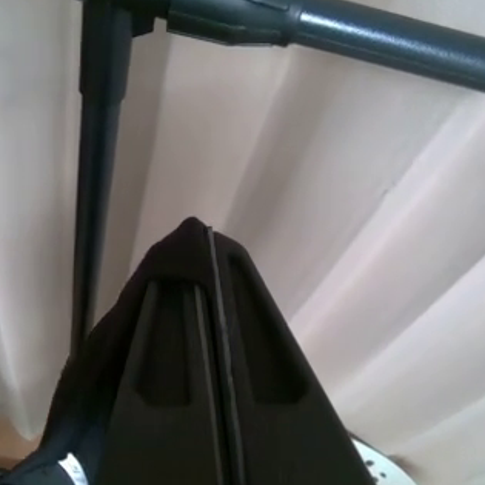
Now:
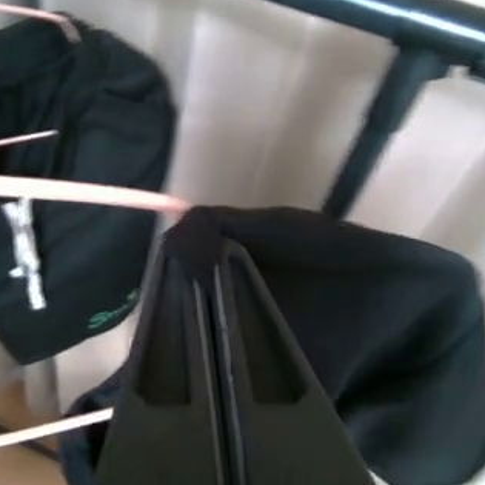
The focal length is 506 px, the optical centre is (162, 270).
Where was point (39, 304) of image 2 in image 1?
out of view
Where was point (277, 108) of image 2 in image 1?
[61, 65]
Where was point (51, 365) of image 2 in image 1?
out of view
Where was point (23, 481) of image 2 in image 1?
out of view
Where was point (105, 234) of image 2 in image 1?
out of view
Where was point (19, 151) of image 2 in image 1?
out of view
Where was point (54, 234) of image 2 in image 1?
out of view
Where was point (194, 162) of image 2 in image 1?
out of view
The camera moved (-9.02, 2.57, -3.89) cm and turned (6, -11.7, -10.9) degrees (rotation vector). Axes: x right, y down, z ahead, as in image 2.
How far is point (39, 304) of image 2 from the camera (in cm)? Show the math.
Same point in image 1: out of view, so can't triangulate
Depth by eye ≈ 60.6 cm
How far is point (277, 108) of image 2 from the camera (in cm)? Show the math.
Same point in image 1: (61, 65)
Lens distortion: small
Without the rotation = (61, 65) rotated by (-6, 11.7, 10.9) degrees = (200, 121)
Disparity in x = 200 - 277 = -77 px
Pixels from centre = 200 - 162 = 38 px
Depth = (focal length * move right - pixels from centre * move ahead) / disparity = (506 * (-9.02) - 38 * (-3.89)) / (-77) = (-4564.12 - (-147.82)) / (-77) = -4416.3 / (-77) = 57.4 cm
